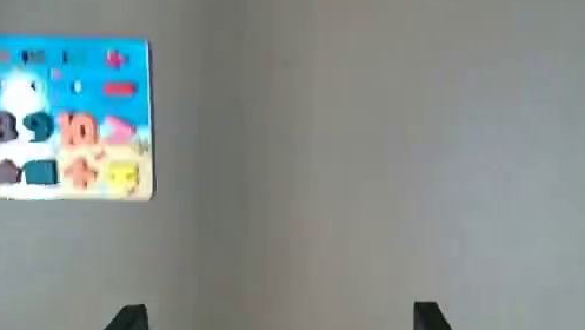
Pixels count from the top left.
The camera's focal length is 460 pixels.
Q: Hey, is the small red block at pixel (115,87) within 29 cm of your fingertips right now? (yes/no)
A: no
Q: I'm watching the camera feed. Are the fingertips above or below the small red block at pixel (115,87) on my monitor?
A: below
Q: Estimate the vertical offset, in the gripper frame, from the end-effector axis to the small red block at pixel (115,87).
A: 7.8 cm up
